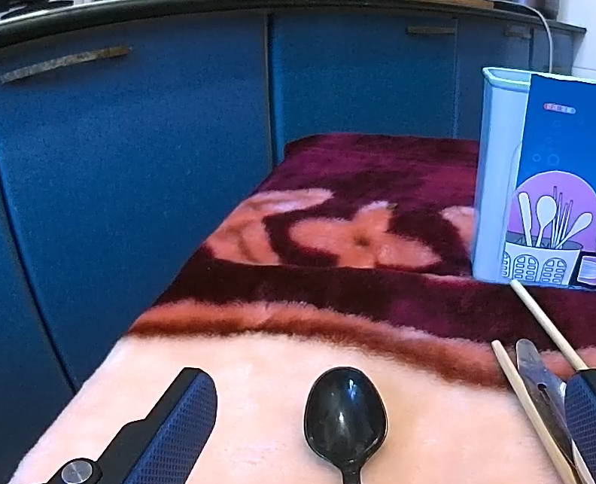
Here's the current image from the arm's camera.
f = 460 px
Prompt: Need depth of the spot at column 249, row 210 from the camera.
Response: 35.8 cm.

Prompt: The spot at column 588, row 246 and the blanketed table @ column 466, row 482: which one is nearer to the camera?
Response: The blanketed table @ column 466, row 482.

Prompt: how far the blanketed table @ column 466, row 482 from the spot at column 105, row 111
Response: 50.5 cm.

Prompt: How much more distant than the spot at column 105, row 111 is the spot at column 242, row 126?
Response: 12.7 cm.

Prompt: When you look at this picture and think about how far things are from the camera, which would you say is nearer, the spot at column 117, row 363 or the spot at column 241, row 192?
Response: The spot at column 117, row 363.

